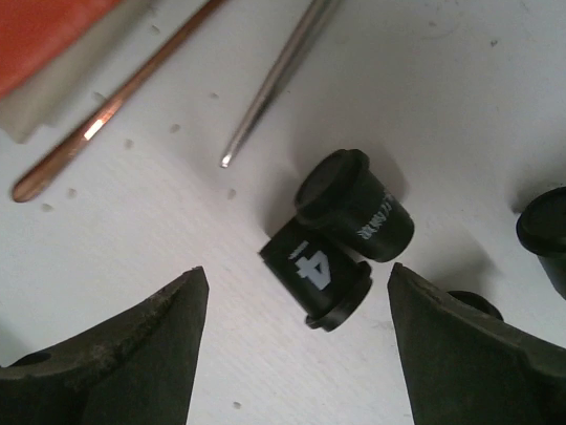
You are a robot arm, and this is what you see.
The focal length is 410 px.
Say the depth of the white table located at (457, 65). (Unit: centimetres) 16.7cm.
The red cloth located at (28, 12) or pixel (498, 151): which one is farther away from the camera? Pixel (498, 151).
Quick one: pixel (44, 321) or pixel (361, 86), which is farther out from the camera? Pixel (44, 321).
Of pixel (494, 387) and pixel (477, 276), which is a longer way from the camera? Pixel (477, 276).
